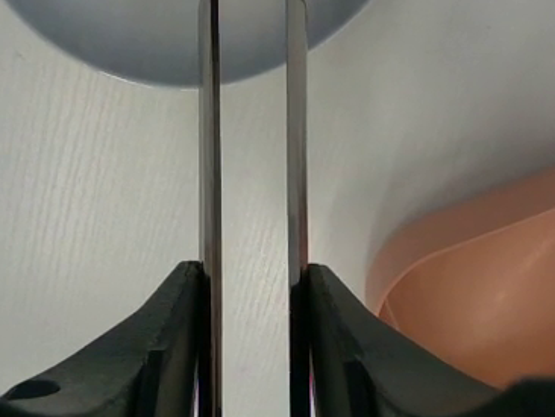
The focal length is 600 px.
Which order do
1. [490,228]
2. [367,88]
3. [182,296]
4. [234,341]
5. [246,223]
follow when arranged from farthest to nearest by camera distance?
1. [234,341]
2. [246,223]
3. [367,88]
4. [490,228]
5. [182,296]

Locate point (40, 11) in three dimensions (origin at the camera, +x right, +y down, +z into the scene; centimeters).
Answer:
(-8.6, -7.1, 20.9)

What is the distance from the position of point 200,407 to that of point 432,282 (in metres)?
0.163

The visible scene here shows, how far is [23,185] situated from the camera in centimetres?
26.1

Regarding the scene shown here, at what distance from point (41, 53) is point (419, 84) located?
15.5 centimetres

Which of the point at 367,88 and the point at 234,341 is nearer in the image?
the point at 367,88

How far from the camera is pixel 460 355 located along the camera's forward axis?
276 mm

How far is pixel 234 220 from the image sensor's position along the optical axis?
26.1cm

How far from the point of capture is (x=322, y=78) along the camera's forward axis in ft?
0.785

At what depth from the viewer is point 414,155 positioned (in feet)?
0.814

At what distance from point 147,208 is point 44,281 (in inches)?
2.52

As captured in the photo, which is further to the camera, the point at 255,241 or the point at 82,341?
the point at 82,341

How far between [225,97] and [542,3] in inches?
5.03

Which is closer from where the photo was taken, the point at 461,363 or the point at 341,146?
the point at 341,146

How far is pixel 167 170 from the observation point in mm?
255

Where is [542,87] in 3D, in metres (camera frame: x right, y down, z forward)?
(0.105, -0.048, 0.236)

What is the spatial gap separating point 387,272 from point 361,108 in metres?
0.067

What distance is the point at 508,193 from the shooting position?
9.46 inches

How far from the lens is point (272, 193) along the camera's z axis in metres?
0.256

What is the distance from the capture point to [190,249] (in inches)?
10.53

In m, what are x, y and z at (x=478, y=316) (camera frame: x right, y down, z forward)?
(0.090, 0.048, 0.269)

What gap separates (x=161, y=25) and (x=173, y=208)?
80 mm

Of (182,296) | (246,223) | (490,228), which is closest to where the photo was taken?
(182,296)
